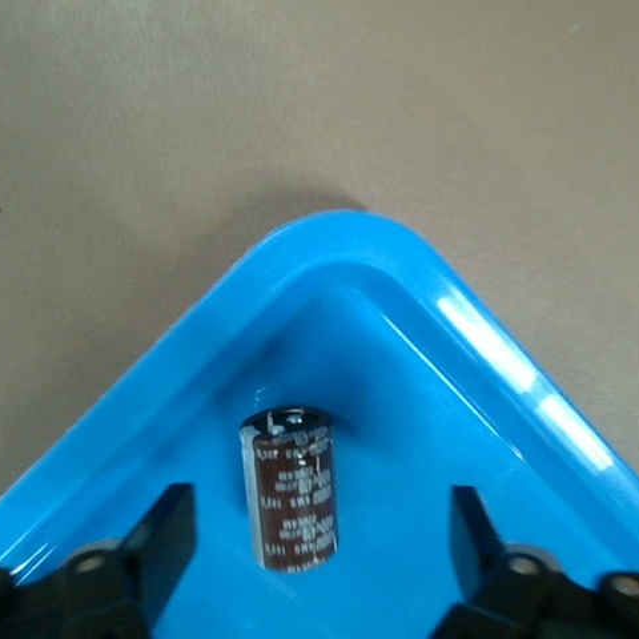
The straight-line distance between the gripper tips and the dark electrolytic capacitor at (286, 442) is 3 cm.
